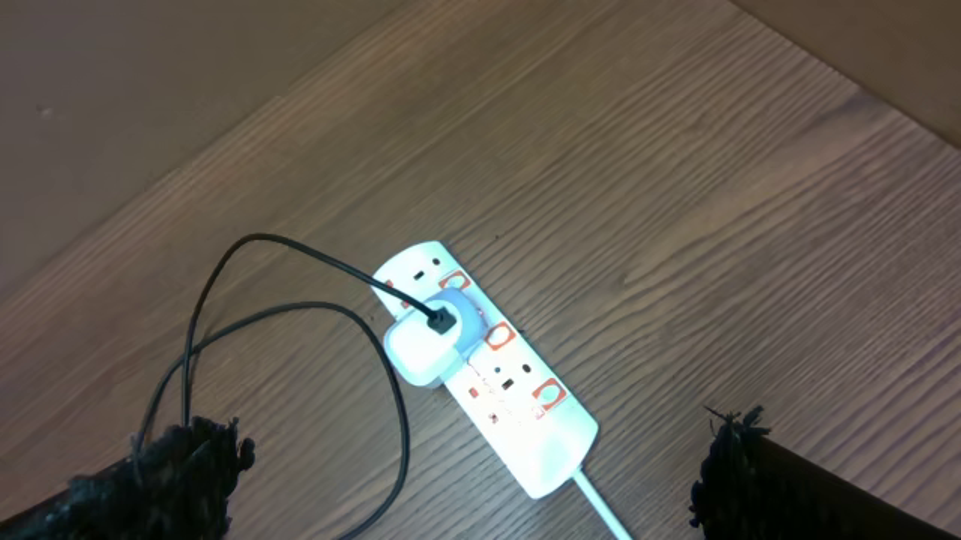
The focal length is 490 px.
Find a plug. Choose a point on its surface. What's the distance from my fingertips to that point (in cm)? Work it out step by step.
Where the fingertips would meet: pixel (474, 446), depth ≈ 9.5 cm
Plug: pixel (428, 344), depth ≈ 32.6 cm
Ahead = object depth - fingertip depth = 32.6 - 9.5 = 23.1 cm
Right of the fingertips ≈ -3.1 cm
Down from the fingertips ≈ 1.6 cm
Distance = √(ahead² + right² + down²) = √(23.1² + (-3.1)² + 1.6²) = 23.4 cm
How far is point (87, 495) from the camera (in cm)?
6.1
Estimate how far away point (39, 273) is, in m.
0.491
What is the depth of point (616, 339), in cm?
36.2
